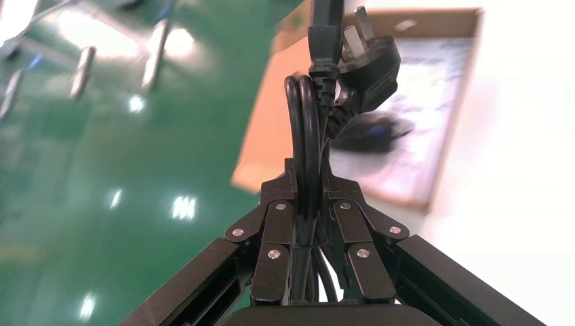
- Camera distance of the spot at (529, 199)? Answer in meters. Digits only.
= 0.407
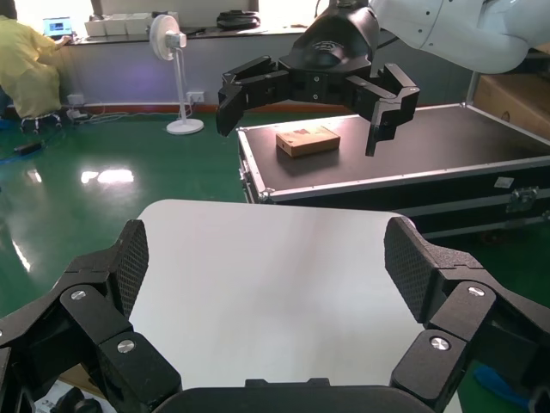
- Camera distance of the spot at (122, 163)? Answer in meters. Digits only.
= 2.897
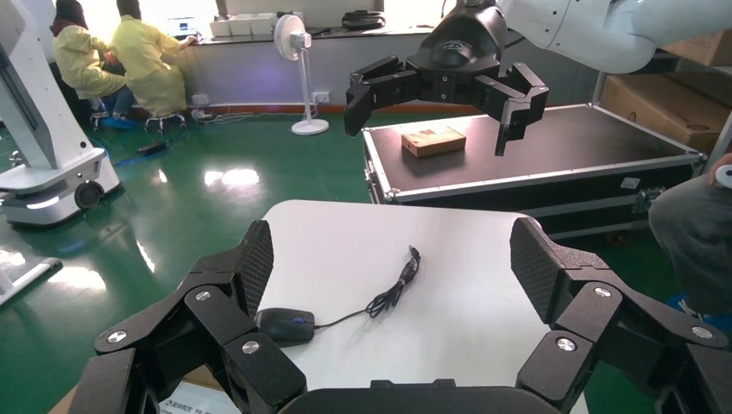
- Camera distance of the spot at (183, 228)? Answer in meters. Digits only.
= 2.258
